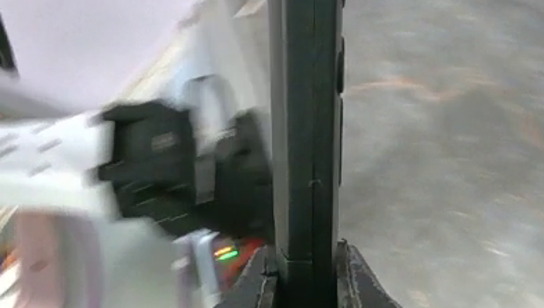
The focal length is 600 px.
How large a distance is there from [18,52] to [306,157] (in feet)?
2.304

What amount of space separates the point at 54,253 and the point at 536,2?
66.3 centimetres

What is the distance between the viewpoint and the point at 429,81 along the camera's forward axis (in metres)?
0.436

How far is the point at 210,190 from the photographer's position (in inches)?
18.08

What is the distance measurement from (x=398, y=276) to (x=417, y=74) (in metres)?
0.152

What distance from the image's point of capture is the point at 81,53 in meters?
0.751

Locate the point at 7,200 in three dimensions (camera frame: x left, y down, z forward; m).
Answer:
(0.181, 0.033, 0.424)

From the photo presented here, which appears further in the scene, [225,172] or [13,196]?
[225,172]

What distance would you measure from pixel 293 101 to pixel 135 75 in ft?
2.369

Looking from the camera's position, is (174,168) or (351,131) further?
(351,131)

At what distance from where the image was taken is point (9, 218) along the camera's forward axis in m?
0.879

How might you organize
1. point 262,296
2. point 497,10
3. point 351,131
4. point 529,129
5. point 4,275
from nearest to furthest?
point 262,296, point 529,129, point 497,10, point 351,131, point 4,275

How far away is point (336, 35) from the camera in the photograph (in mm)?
98

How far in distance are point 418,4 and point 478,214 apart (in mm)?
185

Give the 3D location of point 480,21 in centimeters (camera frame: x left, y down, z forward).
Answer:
(-14.7, -9.3, 41.7)

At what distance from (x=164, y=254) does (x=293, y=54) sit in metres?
0.549

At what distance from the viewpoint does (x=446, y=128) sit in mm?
411

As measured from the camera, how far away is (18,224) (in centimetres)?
81.0

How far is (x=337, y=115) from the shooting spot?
10.3 cm

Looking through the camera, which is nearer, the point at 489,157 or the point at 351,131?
the point at 489,157

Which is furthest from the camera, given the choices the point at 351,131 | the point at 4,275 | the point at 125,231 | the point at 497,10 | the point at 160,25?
the point at 4,275

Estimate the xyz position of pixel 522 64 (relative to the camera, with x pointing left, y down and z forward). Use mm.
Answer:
(-163, -58, 382)

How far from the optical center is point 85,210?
433 millimetres
